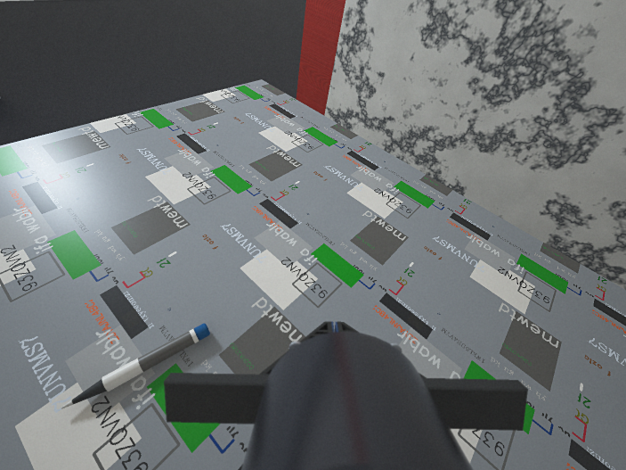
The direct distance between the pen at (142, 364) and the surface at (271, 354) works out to 0.086 m.
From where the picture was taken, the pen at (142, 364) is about 0.190 m away.
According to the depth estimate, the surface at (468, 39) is 0.483 m from the camera.
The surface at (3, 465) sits 0.157 m from the camera.
